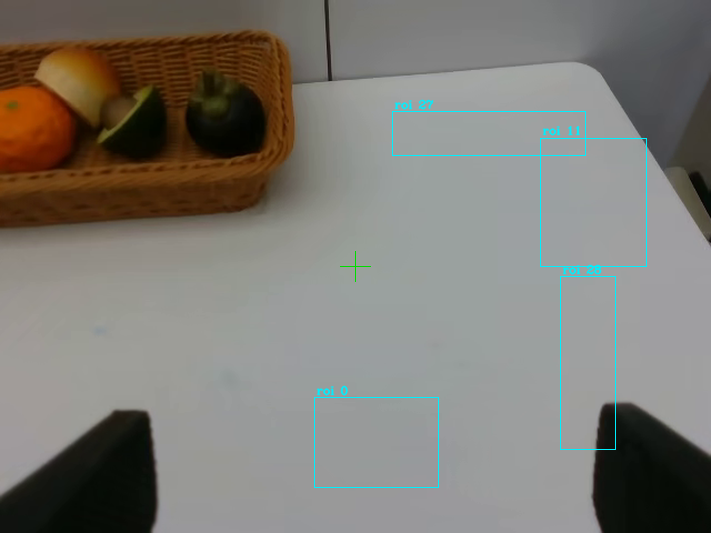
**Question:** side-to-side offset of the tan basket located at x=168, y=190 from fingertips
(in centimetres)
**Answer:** left by 14.3 centimetres

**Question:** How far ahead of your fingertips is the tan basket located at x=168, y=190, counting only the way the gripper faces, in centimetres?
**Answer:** around 39.2 centimetres

